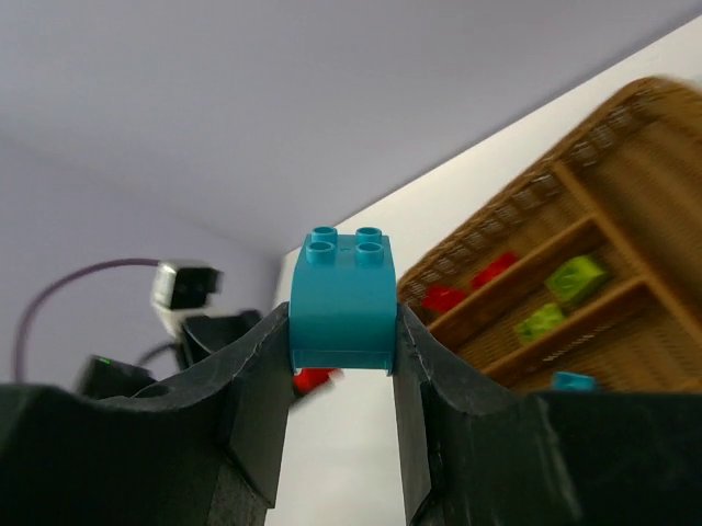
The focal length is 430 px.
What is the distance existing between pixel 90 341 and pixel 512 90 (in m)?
0.825

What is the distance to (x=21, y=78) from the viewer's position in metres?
0.663

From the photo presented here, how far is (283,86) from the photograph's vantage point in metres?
0.619

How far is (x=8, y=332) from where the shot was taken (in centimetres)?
71.4

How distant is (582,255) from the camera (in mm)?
435

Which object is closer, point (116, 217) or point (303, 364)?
point (303, 364)

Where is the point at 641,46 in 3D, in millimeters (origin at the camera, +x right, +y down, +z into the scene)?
(332, -253, 502)

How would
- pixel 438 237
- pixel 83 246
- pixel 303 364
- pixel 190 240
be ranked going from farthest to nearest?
pixel 190 240 > pixel 83 246 > pixel 438 237 > pixel 303 364

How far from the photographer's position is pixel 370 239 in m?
0.152

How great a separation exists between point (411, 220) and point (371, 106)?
19.3 cm

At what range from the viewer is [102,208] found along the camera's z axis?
871mm

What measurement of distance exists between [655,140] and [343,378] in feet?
1.740

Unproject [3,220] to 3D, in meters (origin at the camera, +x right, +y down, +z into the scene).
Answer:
(-0.631, -0.071, 0.756)

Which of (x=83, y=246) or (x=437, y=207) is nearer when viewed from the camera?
(x=437, y=207)

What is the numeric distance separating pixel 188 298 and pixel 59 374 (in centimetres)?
54.7

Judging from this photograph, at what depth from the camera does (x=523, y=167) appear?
56.8 centimetres

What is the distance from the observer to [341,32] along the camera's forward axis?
0.535 metres
